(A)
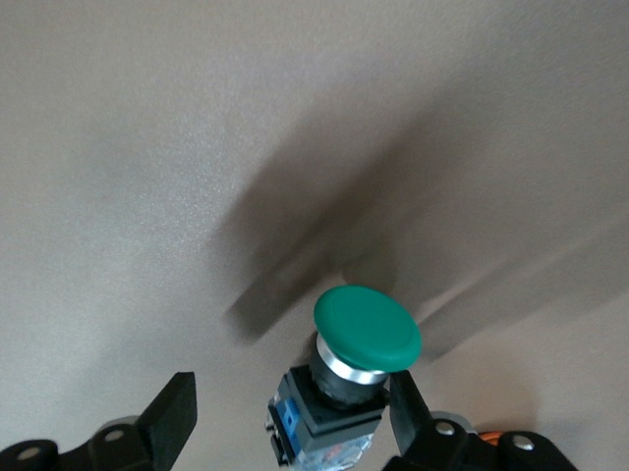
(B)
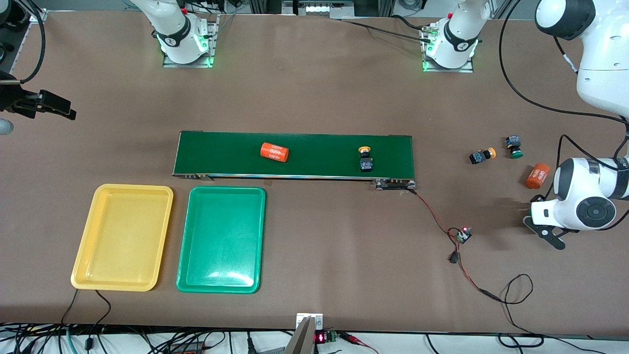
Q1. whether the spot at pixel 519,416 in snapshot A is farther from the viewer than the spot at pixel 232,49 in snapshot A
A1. Yes.

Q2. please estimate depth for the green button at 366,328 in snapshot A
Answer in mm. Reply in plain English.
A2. I'd estimate 124 millimetres.

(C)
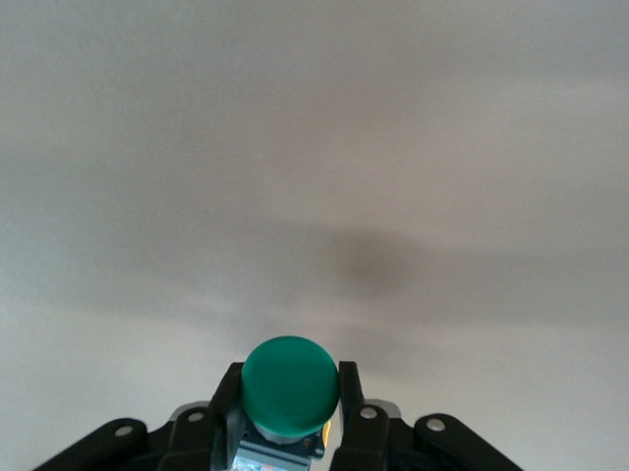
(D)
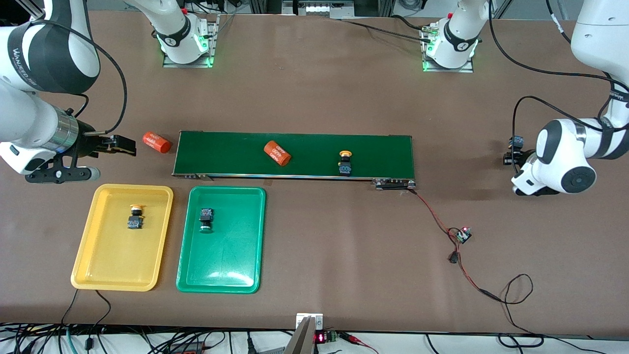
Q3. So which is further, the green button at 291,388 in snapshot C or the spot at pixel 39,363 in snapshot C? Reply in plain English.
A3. The spot at pixel 39,363 in snapshot C lies farther out.

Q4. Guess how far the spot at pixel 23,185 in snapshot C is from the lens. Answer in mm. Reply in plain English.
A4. Depth: 194 millimetres.

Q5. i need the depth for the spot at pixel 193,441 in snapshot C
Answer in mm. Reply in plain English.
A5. Roughly 101 millimetres from the viewpoint.

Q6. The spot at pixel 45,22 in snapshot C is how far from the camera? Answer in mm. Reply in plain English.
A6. 139 millimetres, roughly.

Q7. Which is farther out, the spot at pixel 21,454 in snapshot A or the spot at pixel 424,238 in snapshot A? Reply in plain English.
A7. Probably the spot at pixel 424,238 in snapshot A.

